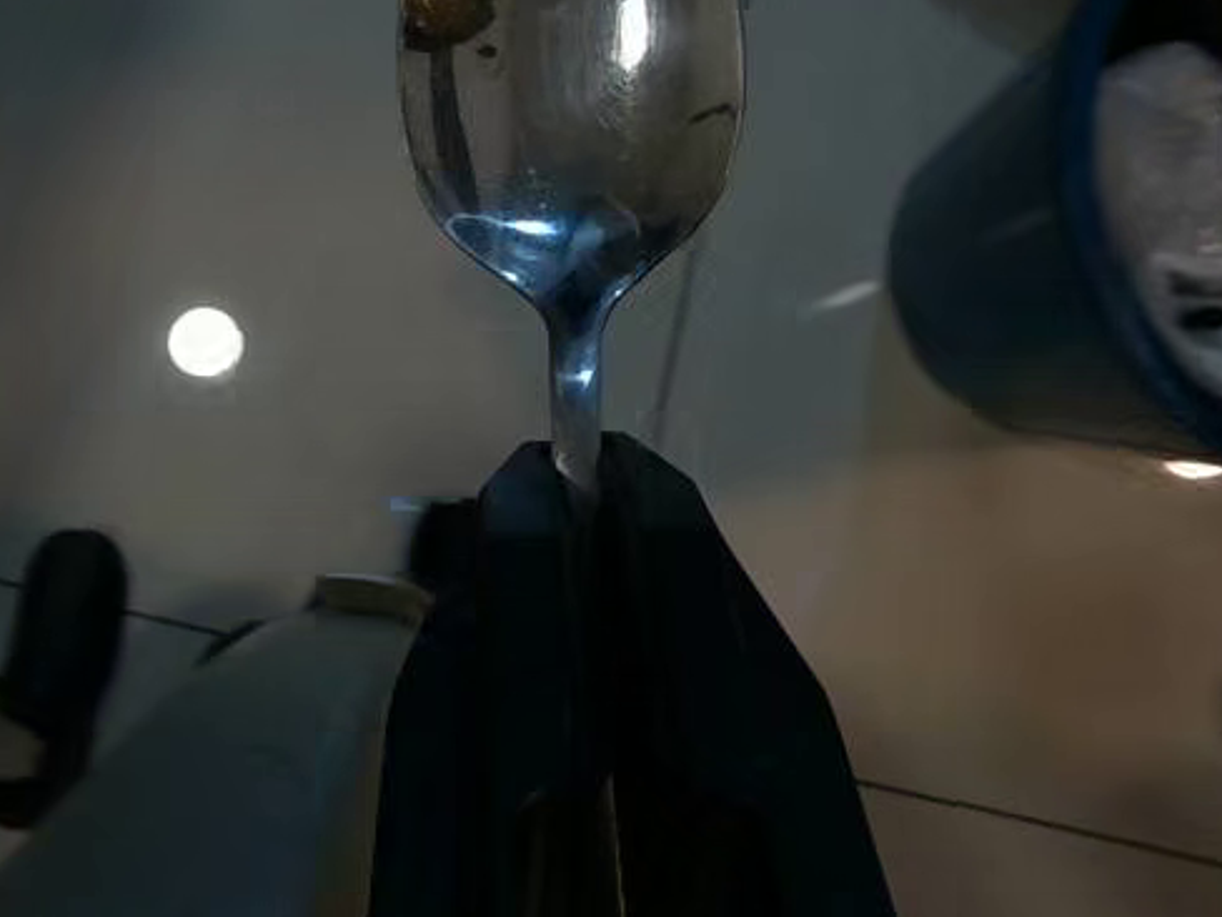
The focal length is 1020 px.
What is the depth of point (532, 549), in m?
0.080
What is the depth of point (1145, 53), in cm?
38.2
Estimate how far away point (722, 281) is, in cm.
63.5
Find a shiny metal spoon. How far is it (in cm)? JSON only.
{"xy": [572, 38], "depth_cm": 11.2}
